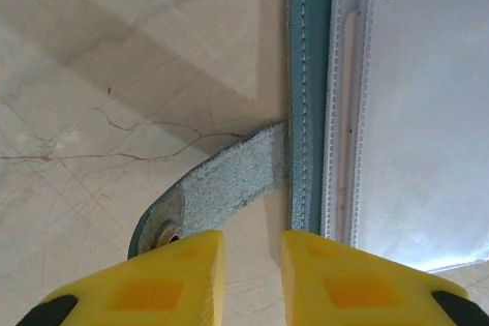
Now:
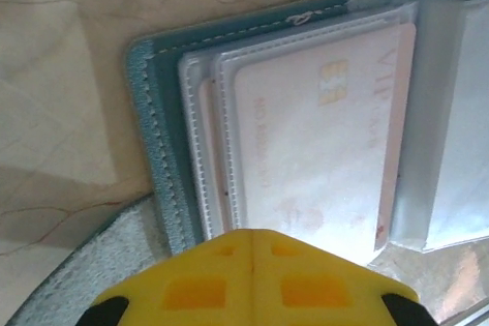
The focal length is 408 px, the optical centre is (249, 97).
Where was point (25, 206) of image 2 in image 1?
[169, 120]
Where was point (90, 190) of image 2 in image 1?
[220, 118]
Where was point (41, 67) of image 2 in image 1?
out of view
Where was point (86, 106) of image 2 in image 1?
[230, 39]
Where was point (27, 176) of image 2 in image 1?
[175, 93]
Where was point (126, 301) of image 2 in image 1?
on the gripper
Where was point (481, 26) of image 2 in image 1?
out of view
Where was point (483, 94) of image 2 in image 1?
out of view
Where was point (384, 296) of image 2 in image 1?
on the gripper
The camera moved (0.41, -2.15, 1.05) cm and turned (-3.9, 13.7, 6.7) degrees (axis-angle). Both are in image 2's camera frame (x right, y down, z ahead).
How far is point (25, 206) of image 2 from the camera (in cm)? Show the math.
Same point in image 1: (169, 120)
Lens distortion: small
Corrected for the turn = (169, 120) rotated by (3.9, -13.7, -6.7) degrees = (63, 109)
Parallax in y = 109 - 206 = -97 px
Pixels from centre = 109 - 97 = 12 px
Depth = (focal length * move down - pixels from centre * move ahead) / parallax = (408 * (-2.15) - 12 * 1.05) / (-97) = (-877.2 - 12.6) / (-97) = -889.8 / (-97) = 9.2 cm
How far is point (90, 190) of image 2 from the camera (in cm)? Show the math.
Same point in image 1: (220, 118)
Lens distortion: small
Corrected for the turn = (220, 118) rotated by (3.9, -13.7, -6.7) degrees = (120, 100)
Parallax in y = 100 - 190 = -90 px
Pixels from centre = 100 - 97 = 3 px
Depth = (focal length * move down - pixels from centre * move ahead) / parallax = (408 * (-2.15) - 3 * 1.05) / (-90) = (-877.2 - 3.15) / (-90) = -880.35 / (-90) = 9.8 cm
